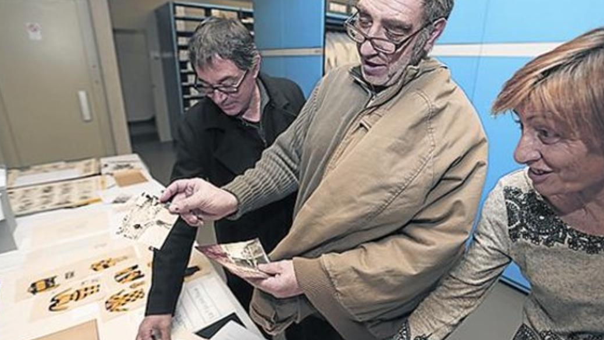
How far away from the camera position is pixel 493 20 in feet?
6.25

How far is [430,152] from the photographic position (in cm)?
59

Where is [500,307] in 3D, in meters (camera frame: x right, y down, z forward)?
(1.19, 0.83, 1.94)

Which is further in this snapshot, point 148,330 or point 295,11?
point 295,11

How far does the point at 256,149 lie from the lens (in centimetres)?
110

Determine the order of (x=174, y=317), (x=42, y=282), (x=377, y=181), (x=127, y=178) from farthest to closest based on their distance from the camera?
1. (x=127, y=178)
2. (x=42, y=282)
3. (x=174, y=317)
4. (x=377, y=181)

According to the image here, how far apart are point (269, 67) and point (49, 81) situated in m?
2.45

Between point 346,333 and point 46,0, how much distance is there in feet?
14.5

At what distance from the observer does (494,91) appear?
6.50ft

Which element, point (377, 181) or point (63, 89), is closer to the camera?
point (377, 181)

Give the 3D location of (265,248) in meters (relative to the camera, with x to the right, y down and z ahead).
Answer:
(-0.13, 0.28, 1.18)

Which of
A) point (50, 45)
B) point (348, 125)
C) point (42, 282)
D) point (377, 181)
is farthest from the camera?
point (50, 45)

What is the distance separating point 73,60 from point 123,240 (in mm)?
3442

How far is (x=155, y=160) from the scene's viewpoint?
4766mm

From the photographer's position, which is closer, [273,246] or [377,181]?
[377,181]

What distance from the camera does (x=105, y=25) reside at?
3.81 m

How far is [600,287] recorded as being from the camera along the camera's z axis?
57 centimetres

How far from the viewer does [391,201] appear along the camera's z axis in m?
0.60

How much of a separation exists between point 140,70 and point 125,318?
21.3 feet

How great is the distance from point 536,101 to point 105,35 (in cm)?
447

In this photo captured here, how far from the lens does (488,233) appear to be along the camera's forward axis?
0.68 metres

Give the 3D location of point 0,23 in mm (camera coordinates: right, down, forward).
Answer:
(-2967, -1446, 3397)

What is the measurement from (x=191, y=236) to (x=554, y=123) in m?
0.84
